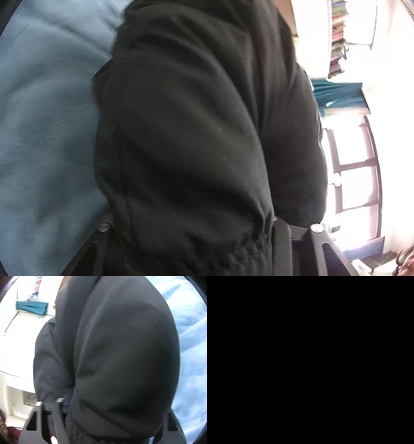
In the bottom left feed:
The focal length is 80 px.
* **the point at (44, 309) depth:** 102.3 centimeters
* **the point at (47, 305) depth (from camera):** 104.0 centimeters
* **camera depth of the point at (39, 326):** 112.5 centimeters
